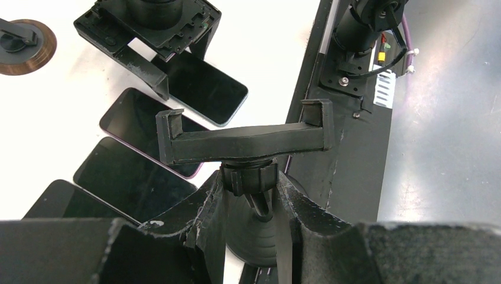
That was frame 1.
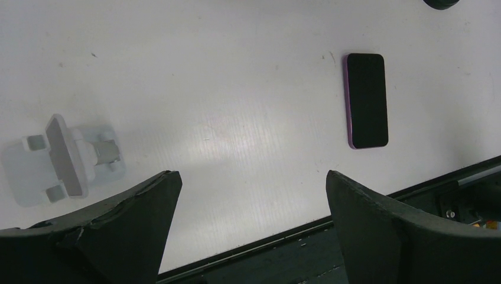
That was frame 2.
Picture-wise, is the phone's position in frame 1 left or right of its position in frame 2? left
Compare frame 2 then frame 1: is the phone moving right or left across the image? left
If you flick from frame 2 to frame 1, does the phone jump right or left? left
